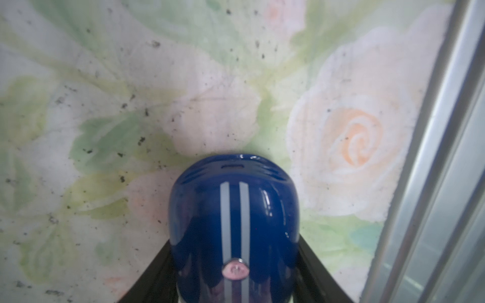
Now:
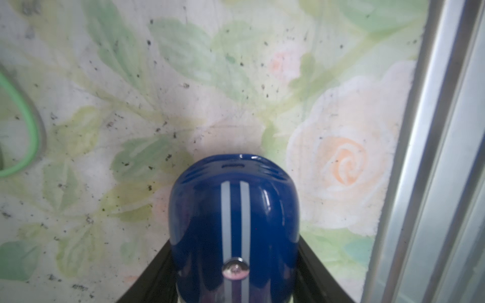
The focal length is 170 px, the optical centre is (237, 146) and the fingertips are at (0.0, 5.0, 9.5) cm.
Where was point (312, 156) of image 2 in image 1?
[318, 134]
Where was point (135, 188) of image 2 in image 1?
[104, 180]
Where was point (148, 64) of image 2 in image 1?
[101, 13]
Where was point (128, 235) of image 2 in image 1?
[102, 234]
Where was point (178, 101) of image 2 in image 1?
[147, 66]
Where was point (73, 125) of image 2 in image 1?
[11, 103]
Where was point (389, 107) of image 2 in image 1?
[414, 69]
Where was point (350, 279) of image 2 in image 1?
[355, 267]
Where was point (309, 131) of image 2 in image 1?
[315, 102]
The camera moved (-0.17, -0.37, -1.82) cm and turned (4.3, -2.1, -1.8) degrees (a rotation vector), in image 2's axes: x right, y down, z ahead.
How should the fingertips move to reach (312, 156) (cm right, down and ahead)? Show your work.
Same point in image 1: (318, 134)
Lens distortion: small
With the camera's turn undone = (318, 134) rotated by (-4.3, 2.1, 1.8) degrees = (326, 149)
Parallax in x = 326 − 312 = 14 px
Pixels from centre = 326 − 237 = 89 px
Depth = (focal length × move right − pixels from centre × move ahead) / parallax = (170 × (-0.17) − 89 × (-1.82)) / 14 = (-28.9 − (-161.98)) / 14 = 133.08 / 14 = 9.5 cm
Right of the camera = (x − centre x) × depth / focal length = (312 − 237) × 9.5 / 170 = 4.2 cm
Down from the camera = (y − centre y) × depth / focal length = (156 − 146) × 9.5 / 170 = 0.6 cm
Offset = (right, down, depth) − fingertips = (4.2, 0.6, 9.5) − (0.0, 5.0, 9.5) = (4.2, -4.4, 0.0) cm
Would closing now pinch that exact spot? no
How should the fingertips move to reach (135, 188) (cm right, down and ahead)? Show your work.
Same point in image 1: (104, 180)
Lens distortion: small
With the camera's turn undone = (104, 180) rotated by (-4.3, 2.1, 1.8) degrees = (110, 188)
Parallax in x = 110 − 135 = -25 px
Pixels from centre = 110 − 237 = -127 px
Depth = (focal length × move right − pixels from centre × move ahead) / parallax = (170 × (-0.17) − (-127) × (-1.82)) / (-25) = (-28.9 − 231.14) / (-25) = -260.04 / (-25) = 10.4 cm
Right of the camera ≈ -6.2 cm
Down from the camera ≈ 2.4 cm
Offset = (right, down, depth) − fingertips = (-6.2, 2.4, 10.4) − (0.0, 5.0, 9.5) = (-6.2, -2.6, 0.9) cm
Would closing now pinch that exact spot? no
